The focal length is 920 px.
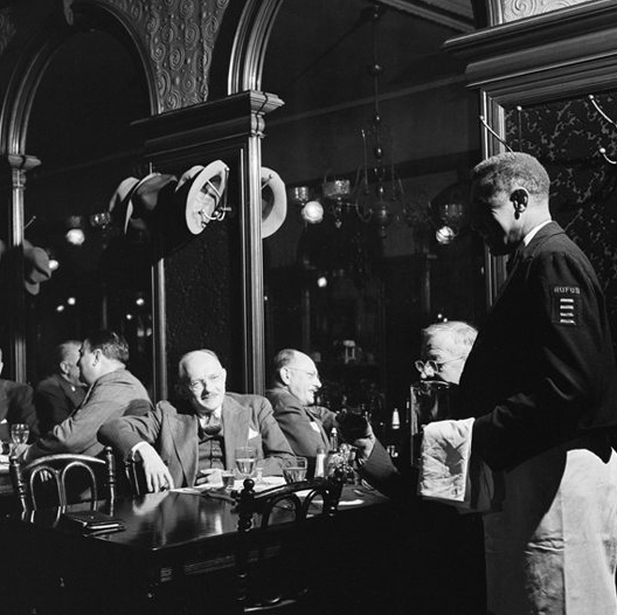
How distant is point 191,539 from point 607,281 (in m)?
2.02

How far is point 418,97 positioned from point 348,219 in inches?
65.8

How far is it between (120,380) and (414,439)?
272 centimetres

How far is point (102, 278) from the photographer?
14.1 m

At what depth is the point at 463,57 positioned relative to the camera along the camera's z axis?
4.24 metres

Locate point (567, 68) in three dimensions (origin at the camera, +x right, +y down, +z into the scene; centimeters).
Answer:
(110, -102, 393)

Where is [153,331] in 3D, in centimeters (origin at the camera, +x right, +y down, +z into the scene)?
(-104, 16, 619)

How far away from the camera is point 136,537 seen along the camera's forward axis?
303 centimetres

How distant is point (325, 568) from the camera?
3.24 metres

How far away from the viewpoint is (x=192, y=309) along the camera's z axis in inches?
234

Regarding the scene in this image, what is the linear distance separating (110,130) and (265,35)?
7532 millimetres

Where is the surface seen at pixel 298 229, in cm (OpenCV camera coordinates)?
(-13, -101, 1200)

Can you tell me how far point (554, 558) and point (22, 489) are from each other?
286cm

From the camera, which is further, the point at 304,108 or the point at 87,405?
the point at 304,108

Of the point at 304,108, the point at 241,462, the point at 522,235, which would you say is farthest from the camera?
the point at 304,108

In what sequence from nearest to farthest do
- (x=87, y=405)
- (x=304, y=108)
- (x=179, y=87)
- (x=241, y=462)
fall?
(x=241, y=462) → (x=87, y=405) → (x=179, y=87) → (x=304, y=108)

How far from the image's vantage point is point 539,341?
2.51 meters

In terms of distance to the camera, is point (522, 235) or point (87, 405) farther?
point (87, 405)

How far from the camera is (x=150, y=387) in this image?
9.05m

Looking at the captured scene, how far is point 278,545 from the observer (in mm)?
3145

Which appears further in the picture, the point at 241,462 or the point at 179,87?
the point at 179,87

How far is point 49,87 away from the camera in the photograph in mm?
10813

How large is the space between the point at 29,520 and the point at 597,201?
102 inches
